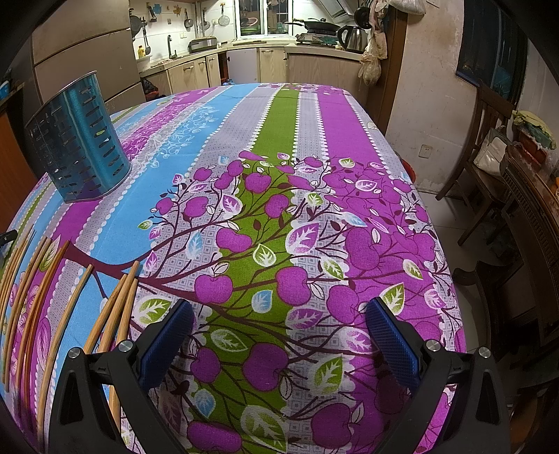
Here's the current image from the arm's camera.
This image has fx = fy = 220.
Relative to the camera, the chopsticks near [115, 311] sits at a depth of 10 cm.
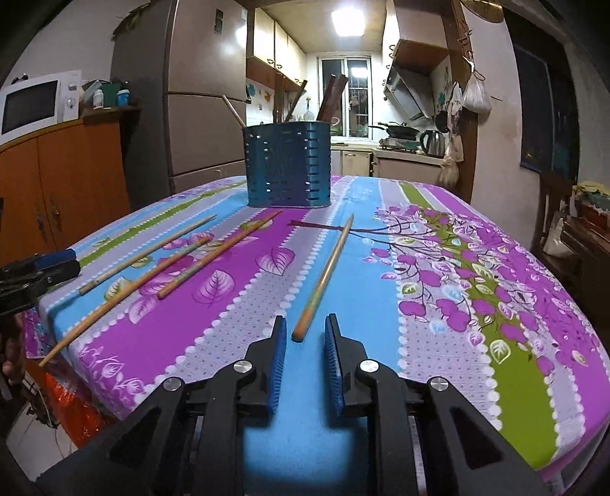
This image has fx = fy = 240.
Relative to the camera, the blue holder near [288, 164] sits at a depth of 34 cm.
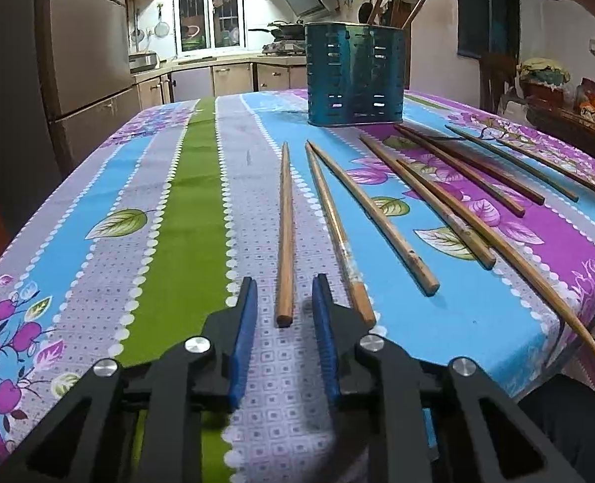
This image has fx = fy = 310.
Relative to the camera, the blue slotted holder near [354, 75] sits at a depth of 34 cm.
